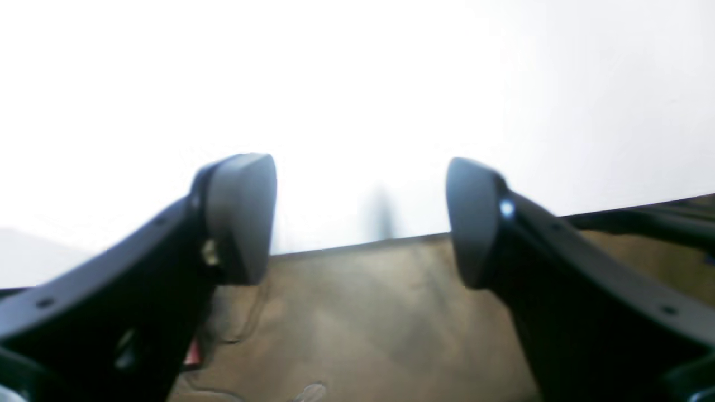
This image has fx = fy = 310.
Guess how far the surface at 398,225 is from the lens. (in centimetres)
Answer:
19.5 cm
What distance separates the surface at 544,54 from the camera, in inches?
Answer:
7.9 in
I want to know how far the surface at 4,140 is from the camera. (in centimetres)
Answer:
15.4 cm
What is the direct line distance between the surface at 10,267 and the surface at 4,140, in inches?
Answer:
2.6 in
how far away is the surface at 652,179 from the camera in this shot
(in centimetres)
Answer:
22.9 cm
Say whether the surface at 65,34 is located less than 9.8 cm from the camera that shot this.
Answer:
no
